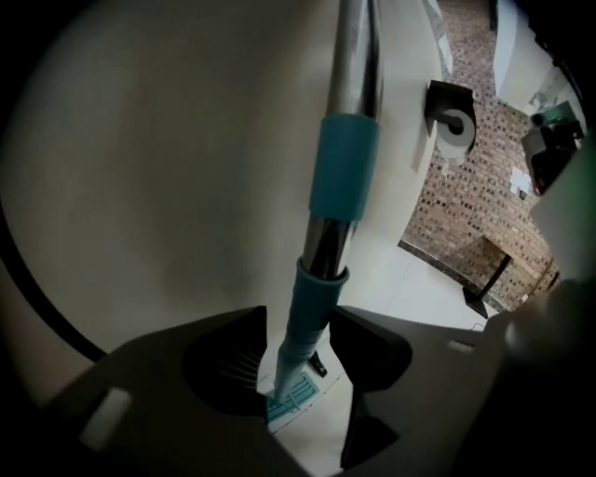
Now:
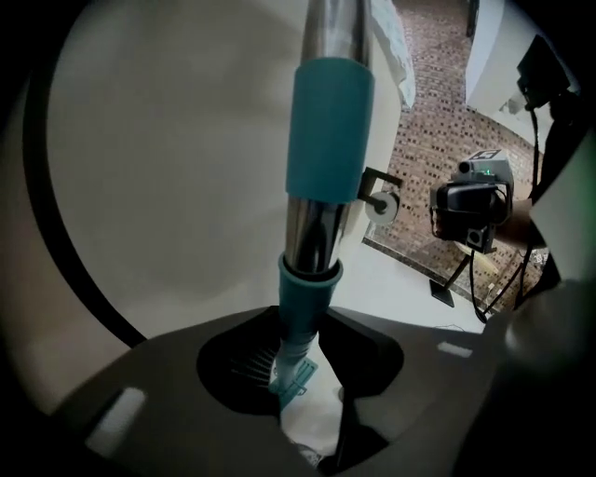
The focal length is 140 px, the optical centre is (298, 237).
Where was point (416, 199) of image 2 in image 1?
[452, 196]
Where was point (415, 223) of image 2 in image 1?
[451, 222]
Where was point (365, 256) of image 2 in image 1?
[395, 256]
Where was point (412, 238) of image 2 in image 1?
[446, 239]
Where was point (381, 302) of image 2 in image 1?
[416, 306]
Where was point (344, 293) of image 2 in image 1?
[374, 291]
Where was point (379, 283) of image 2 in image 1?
[412, 285]
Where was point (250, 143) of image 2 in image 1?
out of view
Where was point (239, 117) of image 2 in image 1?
out of view
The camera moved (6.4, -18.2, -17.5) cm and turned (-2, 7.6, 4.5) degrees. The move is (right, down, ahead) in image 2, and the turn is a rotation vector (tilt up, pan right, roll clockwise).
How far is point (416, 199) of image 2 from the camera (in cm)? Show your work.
In image 1: (452, 196)
Lens distortion: too large to triangulate
Estimated depth ≈ 162.0 cm
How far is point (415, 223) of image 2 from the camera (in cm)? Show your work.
In image 1: (451, 222)
Lens distortion: too large to triangulate
Estimated depth ≈ 171.1 cm
